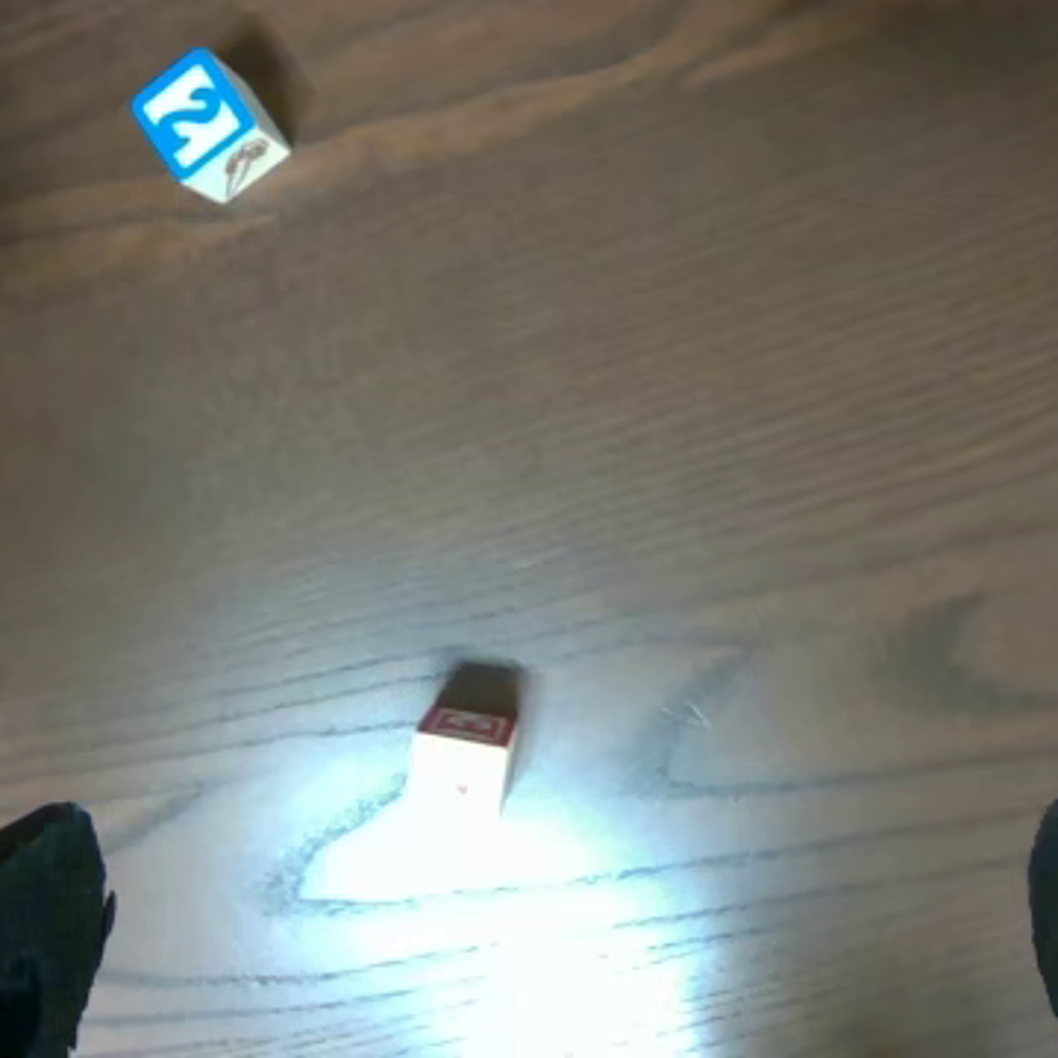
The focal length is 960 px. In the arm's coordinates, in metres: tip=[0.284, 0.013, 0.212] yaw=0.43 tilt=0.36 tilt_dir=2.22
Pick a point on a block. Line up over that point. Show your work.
Block: pixel (198, 113)
Spot straight below the gripper: (611, 577)
Offset right in the picture ≈ -0.122 m
Offset up in the picture ≈ 0.141 m
Picture right, in the arm's axes = (cos(yaw), sin(yaw)) = (cos(0.43), sin(0.43)) = (0.909, 0.417)
Picture up, in the arm's axes = (-sin(yaw), cos(yaw)) = (-0.417, 0.909)
Move = offset right × picture right + offset up × picture up = -0.122 × (0.909, 0.417) + 0.141 × (-0.417, 0.909) = (-0.170, 0.077) m
New position = tip + move = (0.284, 0.013) + (-0.170, 0.077) = (0.114, 0.090) m
Distance to move = √((-0.170)² + 0.077²) = 0.187 m
Lined up to begin with (within 0.02 m)? 0.187 ≥ 0.02, so no
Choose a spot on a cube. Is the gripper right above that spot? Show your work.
Cube: pixel (465, 739)
Spot straight below the gripper: (611, 577)
Offset right in the picture ≈ -0.044 m
Offset up in the picture ≈ -0.049 m
Picture right, in the arm's axes = (cos(yaw), sin(yaw)) = (cos(0.43), sin(0.43)) = (0.909, 0.417)
Picture up, in the arm's axes = (-sin(yaw), cos(yaw)) = (-0.417, 0.909)
Move = offset right × picture right + offset up × picture up = -0.044 × (0.909, 0.417) + (-0.049) × (-0.417, 0.909) = (-0.020, -0.063) m
New position = tip + move = (0.284, 0.013) + (-0.020, -0.063) = (0.264, -0.050) m
Distance to move = √((-0.020)² + (-0.063)²) = 0.066 m
Lined up (within 0.02 m)? 0.066 ≥ 0.02, so no
